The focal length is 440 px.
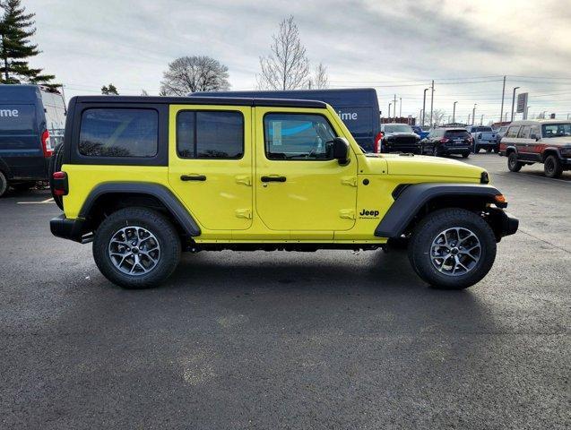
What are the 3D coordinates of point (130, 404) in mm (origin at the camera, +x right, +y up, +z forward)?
(-929, -1136, 2623)

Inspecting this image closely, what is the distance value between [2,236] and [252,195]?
16.0 feet

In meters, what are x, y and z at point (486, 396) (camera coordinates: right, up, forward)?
(1.24, -1.12, 2.70)

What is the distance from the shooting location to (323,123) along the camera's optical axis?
4.50 metres

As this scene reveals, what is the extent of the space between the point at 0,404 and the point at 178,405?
1069 mm

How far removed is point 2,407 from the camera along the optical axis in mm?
2594

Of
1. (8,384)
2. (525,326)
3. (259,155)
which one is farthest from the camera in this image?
(259,155)

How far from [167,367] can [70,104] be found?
9.57ft

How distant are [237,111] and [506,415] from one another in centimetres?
343

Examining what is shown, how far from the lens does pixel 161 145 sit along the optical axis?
4.42 metres

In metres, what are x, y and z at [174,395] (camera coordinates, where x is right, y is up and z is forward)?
(-0.69, -1.12, 2.71)

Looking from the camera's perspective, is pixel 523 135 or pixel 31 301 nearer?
pixel 31 301

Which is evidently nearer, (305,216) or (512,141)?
(305,216)

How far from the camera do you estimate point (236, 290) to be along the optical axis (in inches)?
180

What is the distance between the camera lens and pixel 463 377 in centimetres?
291

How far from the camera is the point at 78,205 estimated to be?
4.46 metres

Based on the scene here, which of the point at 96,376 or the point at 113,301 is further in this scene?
the point at 113,301

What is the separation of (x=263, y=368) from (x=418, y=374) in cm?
104

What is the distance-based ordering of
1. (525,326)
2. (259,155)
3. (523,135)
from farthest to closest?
1. (523,135)
2. (259,155)
3. (525,326)

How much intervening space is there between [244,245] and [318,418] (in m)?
2.40

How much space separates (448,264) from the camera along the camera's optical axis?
4.57 m

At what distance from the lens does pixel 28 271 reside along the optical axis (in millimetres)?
5195

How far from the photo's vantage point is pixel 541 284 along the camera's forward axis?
4.70 metres
